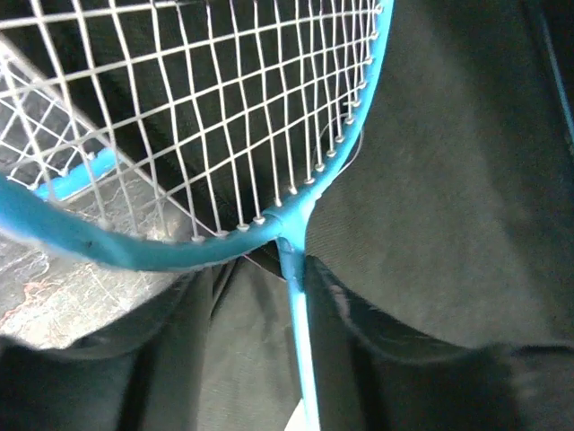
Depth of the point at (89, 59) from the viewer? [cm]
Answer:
12.1 cm.
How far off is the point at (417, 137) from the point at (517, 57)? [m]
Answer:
0.094 m.
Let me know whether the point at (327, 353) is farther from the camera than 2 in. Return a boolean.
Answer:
True
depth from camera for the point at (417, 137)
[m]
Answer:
0.210 m.
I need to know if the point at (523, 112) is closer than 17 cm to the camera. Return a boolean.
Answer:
False
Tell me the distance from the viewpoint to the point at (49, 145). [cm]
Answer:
12.2 cm.
